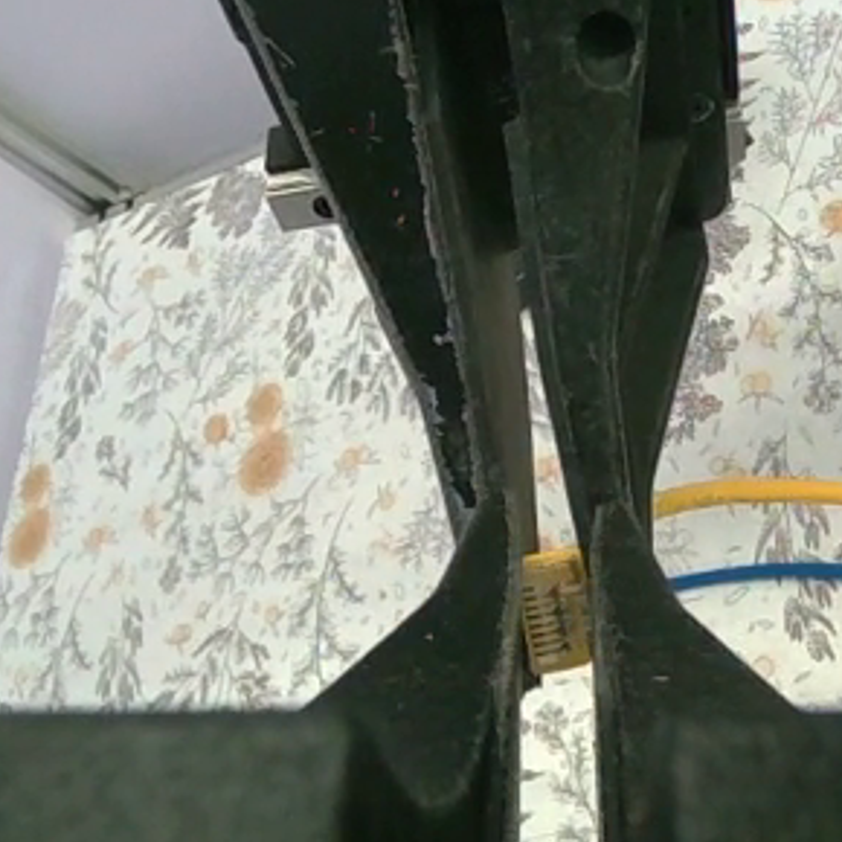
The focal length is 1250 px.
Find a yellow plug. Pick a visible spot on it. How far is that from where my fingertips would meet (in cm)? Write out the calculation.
Where the fingertips would meet: pixel (571, 513), depth ≈ 14.9 cm
Yellow plug: pixel (558, 614), depth ≈ 12.0 cm
Forward = object depth - fingertip depth = 12.0 - 14.9 = -2.9 cm
Right of the fingertips ≈ -0.1 cm
Down from the fingertips ≈ 0.6 cm
Straight-line distance = √(forward² + right² + down²) = √((-2.9)² + (-0.1)² + 0.6²) = 3.0 cm
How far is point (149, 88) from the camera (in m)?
0.903
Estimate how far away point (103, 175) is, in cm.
98.4
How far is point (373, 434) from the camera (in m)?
0.702
